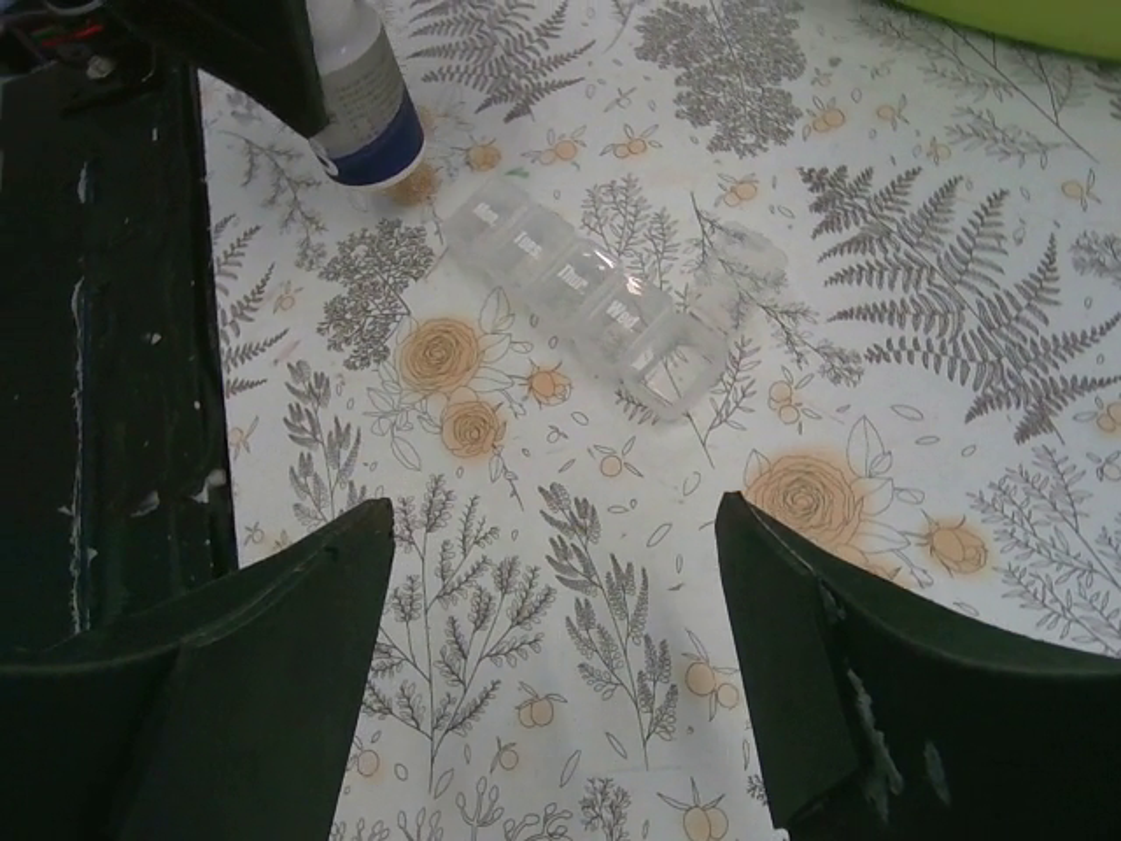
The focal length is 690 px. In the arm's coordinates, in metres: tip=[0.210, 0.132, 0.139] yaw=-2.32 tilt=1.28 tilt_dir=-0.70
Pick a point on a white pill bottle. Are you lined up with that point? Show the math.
White pill bottle: pixel (372, 141)
Spot straight below the gripper: (608, 606)
Offset right in the image ~ -0.094 m
Offset up in the image ~ 0.192 m
Image right, in the arm's axes = (cos(yaw), sin(yaw)) = (cos(-2.32), sin(-2.32)) = (-0.681, -0.732)
Image up, in the arm's axes = (-sin(yaw), cos(yaw)) = (0.732, -0.681)
Move = offset right * image right + offset up * image up = -0.094 * (-0.681, -0.732) + 0.192 * (0.732, -0.681) = (0.205, -0.062) m
New position = tip + move = (0.210, 0.132) + (0.205, -0.062) = (0.415, 0.070) m
Length of the move = sqrt(0.205**2 + (-0.062)**2) = 0.214 m
Lined up (within 0.02 m)? 0.214 >= 0.02, so no
